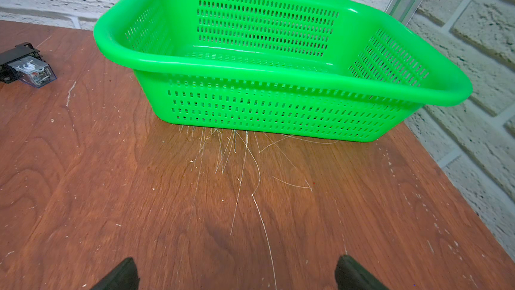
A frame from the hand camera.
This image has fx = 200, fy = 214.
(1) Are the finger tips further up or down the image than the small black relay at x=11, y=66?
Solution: The finger tips are further down in the image.
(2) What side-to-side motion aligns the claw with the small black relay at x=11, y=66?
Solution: 286 millimeters left or so.
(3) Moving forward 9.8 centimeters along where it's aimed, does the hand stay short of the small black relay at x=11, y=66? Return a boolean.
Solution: true
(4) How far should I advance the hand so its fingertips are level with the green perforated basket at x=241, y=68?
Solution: 111 millimeters ahead.
